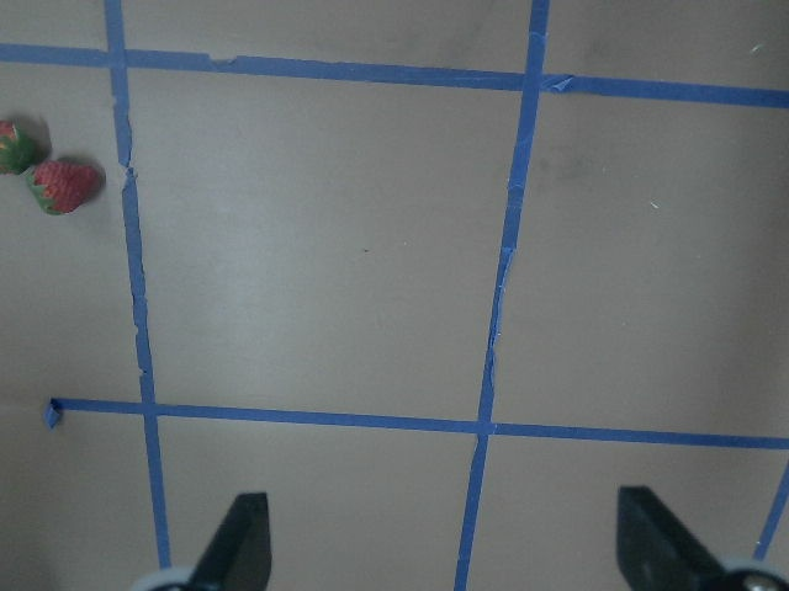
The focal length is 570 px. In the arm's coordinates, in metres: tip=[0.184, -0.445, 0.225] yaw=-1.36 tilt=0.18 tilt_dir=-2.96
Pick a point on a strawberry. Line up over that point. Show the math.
Strawberry: at (62, 185)
Going straight down, the gripper lands at: (418, 285)
Error right in the picture ≈ -0.211 m
Error up in the picture ≈ 0.075 m
Picture right, in the arm's axes = (cos(yaw), sin(yaw)) = (cos(-1.36), sin(-1.36)) = (0.209, -0.978)
Picture up, in the arm's axes = (-sin(yaw), cos(yaw)) = (0.978, 0.209)
Move = error right × picture right + error up × picture up = -0.211 × (0.209, -0.978) + 0.075 × (0.978, 0.209) = (0.029, 0.222) m
Goal = tip + move = (0.184, -0.445) + (0.029, 0.222) = (0.213, -0.223) m
Length of the move = √(0.029² + 0.222²) = 0.224 m
Lined up to begin with (within 0.02 m)? 0.224 ≥ 0.02, so no
